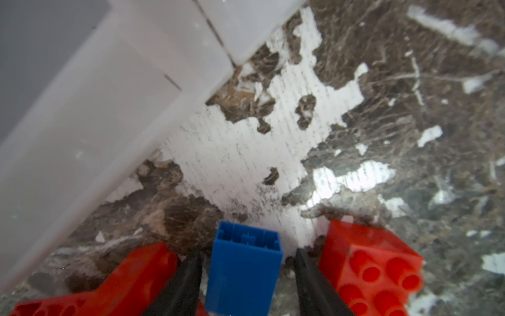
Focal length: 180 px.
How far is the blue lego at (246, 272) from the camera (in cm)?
8.2
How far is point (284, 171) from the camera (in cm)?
8.7
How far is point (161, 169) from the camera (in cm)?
9.0
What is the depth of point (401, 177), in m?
0.086
